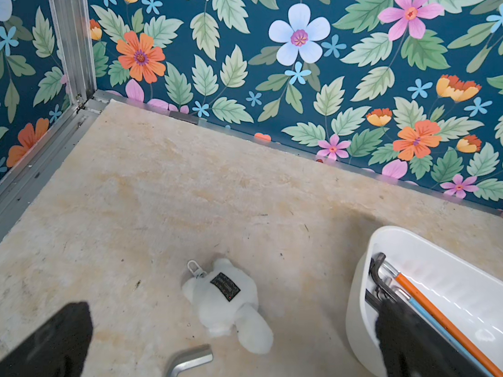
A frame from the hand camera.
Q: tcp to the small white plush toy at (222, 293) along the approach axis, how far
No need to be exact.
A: Approx. 0.16m.
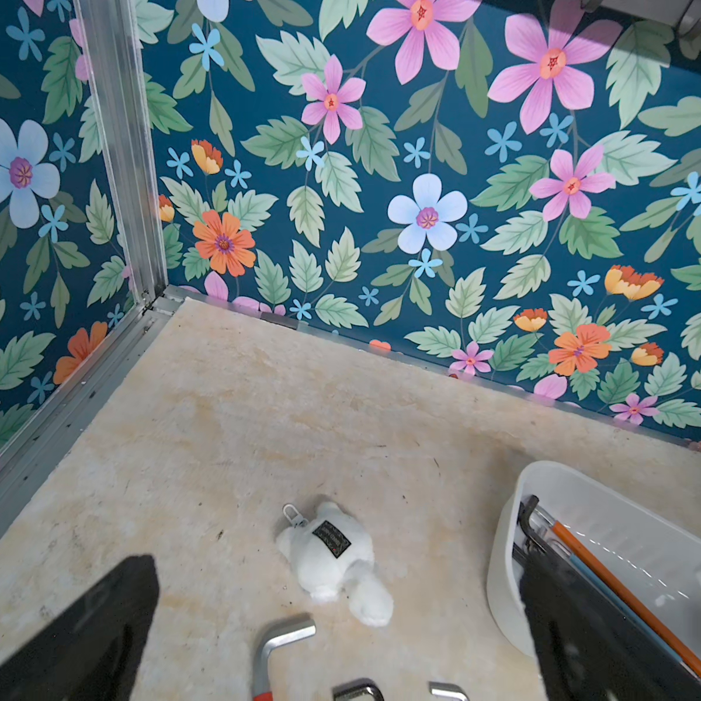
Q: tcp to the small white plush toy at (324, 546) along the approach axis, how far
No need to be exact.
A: Approx. 0.16m.
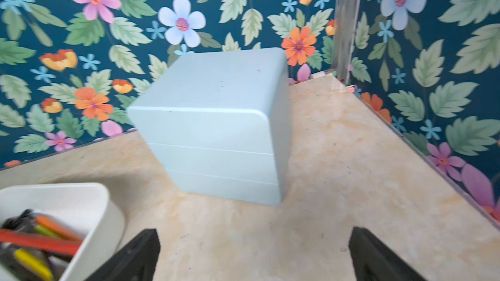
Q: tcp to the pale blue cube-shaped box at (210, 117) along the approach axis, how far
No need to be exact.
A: Approx. 0.13m.
